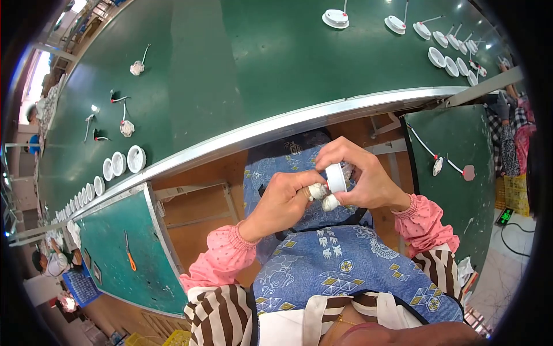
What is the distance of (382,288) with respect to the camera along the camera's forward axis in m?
0.17

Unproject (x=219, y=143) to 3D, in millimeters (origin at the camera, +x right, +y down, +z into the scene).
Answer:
(-105, -66, 348)

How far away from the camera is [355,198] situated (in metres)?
0.23

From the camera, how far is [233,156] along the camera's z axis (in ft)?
3.69

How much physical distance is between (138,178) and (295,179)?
41.5 centimetres

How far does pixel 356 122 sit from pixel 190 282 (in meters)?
1.06

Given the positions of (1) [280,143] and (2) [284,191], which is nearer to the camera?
(2) [284,191]

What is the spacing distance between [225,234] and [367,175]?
233 mm

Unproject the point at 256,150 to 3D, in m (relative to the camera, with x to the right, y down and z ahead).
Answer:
(-0.051, -0.085, 0.580)

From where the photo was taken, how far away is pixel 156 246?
0.42 metres

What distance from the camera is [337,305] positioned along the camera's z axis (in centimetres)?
16.3

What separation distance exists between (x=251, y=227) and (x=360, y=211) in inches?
11.26

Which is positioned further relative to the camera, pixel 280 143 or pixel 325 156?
pixel 280 143

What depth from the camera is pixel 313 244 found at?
0.29 m

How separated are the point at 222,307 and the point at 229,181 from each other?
933mm

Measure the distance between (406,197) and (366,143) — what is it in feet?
2.90

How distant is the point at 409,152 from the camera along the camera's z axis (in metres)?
0.34

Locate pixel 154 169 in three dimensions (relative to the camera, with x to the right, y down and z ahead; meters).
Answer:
(-0.293, -0.016, 0.374)

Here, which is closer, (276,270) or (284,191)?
(284,191)

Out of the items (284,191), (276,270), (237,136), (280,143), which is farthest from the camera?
(280,143)

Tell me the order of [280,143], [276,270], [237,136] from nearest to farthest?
1. [276,270]
2. [237,136]
3. [280,143]

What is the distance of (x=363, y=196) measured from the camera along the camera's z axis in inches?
8.81

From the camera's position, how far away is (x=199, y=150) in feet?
1.17
